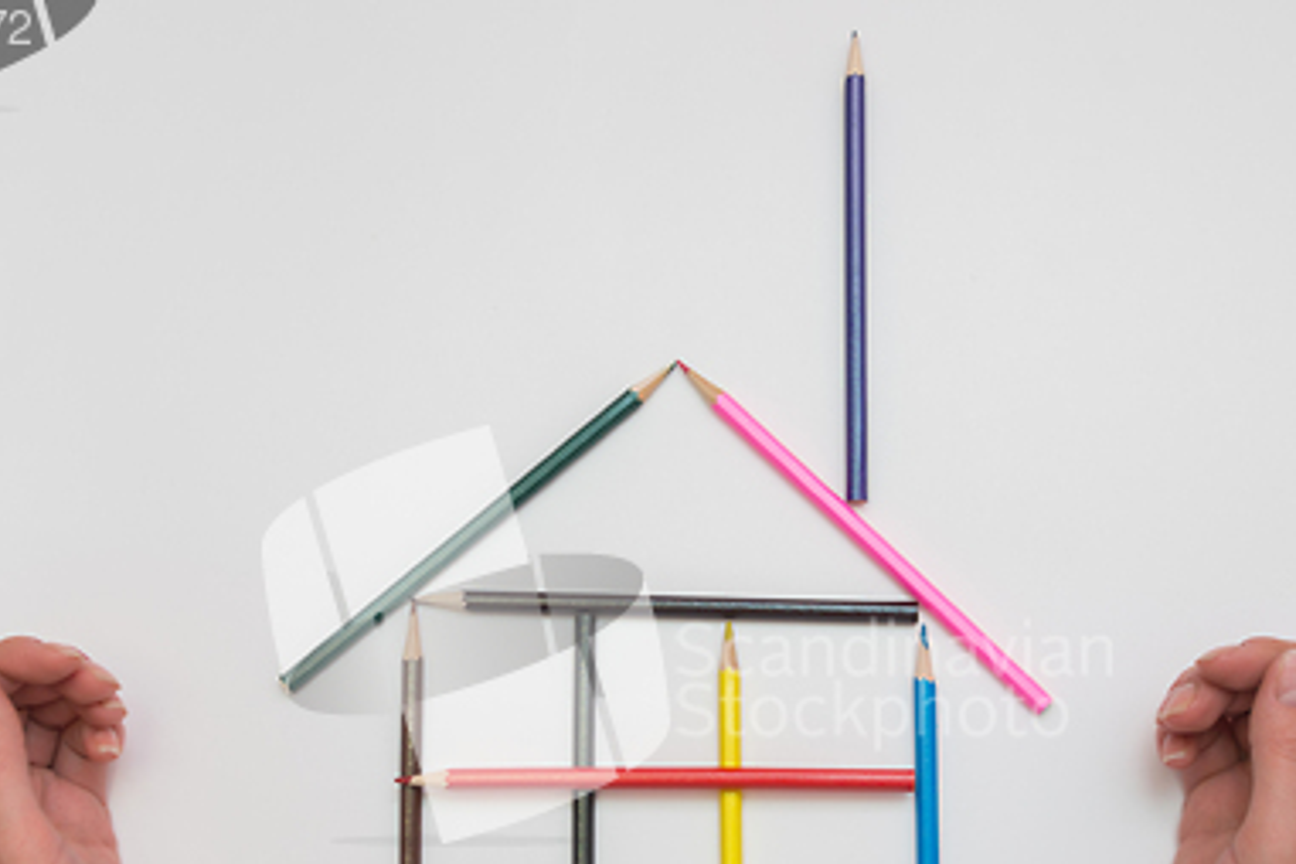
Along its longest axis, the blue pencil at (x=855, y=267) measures 6 inches.
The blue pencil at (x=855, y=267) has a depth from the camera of 21 inches.
